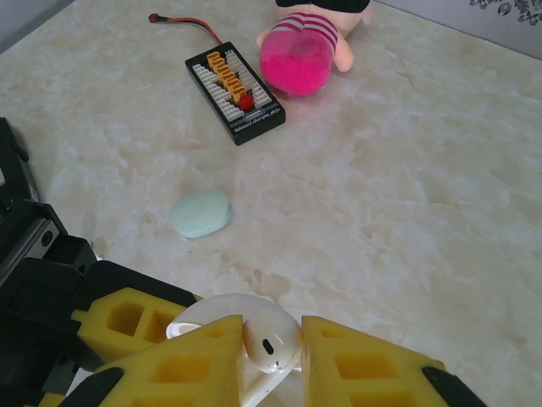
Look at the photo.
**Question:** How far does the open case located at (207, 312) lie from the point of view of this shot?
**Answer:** about 10.0 cm

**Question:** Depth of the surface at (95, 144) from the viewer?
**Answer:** about 39.8 cm

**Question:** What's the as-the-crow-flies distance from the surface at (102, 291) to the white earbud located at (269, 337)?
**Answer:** about 5.9 cm

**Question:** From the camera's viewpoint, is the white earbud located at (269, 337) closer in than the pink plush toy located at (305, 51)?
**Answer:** yes

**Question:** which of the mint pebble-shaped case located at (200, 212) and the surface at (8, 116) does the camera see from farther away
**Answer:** the surface at (8, 116)

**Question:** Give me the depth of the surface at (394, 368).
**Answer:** about 6.4 cm

